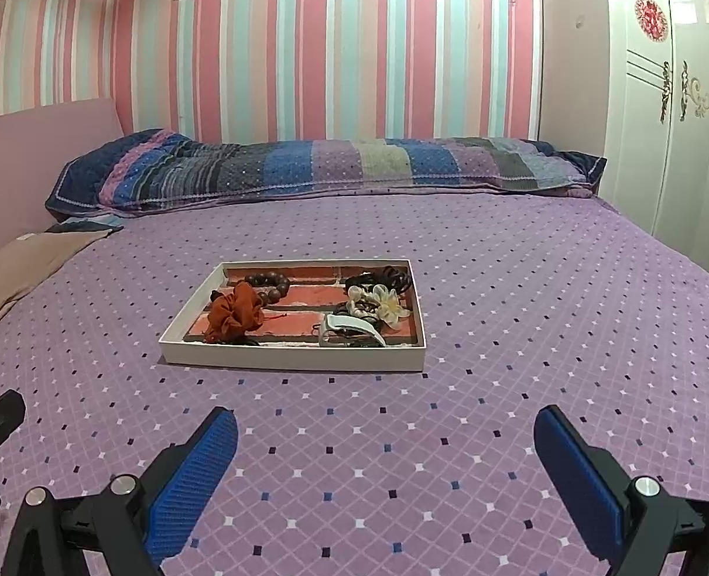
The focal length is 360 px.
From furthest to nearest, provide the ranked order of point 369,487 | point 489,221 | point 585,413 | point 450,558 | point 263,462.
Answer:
1. point 489,221
2. point 585,413
3. point 263,462
4. point 369,487
5. point 450,558

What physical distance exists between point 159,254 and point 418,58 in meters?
1.508

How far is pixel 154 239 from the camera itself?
2.835 feet

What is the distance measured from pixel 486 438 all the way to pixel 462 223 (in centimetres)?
68.8

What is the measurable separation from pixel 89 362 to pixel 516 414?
566 millimetres

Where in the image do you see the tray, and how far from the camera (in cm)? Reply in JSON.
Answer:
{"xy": [289, 359], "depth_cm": 40.8}

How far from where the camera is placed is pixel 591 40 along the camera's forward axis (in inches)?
40.44

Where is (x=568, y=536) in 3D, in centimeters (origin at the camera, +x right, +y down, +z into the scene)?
(16.8, 19.8, 20.0)

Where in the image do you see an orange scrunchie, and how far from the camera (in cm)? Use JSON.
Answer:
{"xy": [233, 311], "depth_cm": 44.7}

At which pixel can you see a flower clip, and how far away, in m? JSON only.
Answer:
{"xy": [387, 301], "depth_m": 0.493}

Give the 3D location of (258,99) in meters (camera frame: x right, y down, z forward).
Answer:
(-0.493, -0.946, 1.601)

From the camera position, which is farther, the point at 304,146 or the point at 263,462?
the point at 304,146

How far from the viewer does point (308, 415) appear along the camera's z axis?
350 mm

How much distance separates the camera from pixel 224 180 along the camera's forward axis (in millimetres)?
1148

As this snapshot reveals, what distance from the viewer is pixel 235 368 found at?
1.381 feet

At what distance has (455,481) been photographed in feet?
0.883

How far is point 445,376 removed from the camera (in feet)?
1.310

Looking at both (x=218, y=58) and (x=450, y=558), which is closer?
(x=450, y=558)

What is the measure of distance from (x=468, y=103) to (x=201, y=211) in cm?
137.9

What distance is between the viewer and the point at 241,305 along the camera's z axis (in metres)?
0.443
